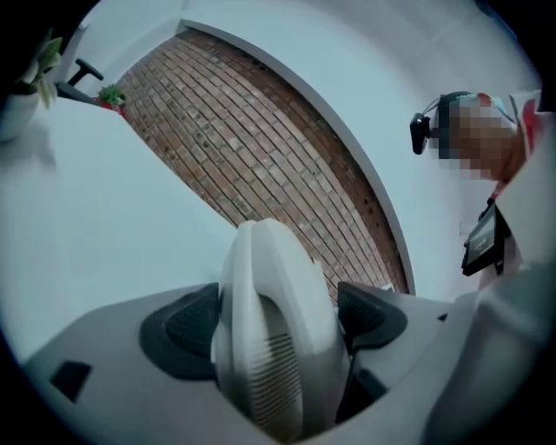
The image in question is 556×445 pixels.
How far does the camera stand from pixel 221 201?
1.962 feet

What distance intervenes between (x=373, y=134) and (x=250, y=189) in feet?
2.32

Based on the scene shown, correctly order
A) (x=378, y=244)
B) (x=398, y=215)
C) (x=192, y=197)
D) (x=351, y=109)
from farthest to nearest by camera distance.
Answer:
(x=378, y=244) > (x=398, y=215) > (x=351, y=109) > (x=192, y=197)

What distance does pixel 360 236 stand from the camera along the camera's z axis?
0.73 m

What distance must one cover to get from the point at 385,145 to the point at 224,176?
0.86m

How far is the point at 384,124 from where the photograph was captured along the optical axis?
520mm

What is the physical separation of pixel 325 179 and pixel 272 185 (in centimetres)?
28.5

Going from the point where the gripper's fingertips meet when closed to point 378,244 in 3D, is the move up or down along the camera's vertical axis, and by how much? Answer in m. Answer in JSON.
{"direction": "down", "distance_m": 0.105}

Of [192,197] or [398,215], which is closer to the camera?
[192,197]

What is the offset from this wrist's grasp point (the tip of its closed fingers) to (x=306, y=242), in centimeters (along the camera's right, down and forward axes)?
(14.1, 5.6, 57.3)

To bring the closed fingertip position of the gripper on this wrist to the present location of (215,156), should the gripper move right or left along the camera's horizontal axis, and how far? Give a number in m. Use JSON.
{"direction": "left", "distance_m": 0.311}

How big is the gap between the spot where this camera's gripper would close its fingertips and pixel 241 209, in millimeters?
551

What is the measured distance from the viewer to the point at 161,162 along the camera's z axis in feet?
0.78

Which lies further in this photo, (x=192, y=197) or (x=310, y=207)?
(x=310, y=207)

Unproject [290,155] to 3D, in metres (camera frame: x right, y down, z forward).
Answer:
(0.062, -0.335, 0.618)

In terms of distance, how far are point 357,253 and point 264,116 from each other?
960 mm

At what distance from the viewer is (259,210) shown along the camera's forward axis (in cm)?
62.9

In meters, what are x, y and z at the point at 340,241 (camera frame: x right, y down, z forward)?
(0.364, 0.114, 0.715)

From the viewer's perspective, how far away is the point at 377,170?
0.55 metres

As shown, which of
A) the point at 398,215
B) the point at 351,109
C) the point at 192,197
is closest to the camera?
the point at 192,197

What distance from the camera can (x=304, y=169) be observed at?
637 mm

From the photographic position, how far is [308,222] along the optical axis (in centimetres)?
67.3

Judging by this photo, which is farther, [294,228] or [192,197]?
[294,228]

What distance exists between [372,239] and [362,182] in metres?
0.38

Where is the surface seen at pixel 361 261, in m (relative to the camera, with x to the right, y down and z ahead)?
(0.549, 0.261, 0.761)

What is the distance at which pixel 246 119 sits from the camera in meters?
0.56

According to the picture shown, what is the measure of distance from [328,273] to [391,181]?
635 millimetres
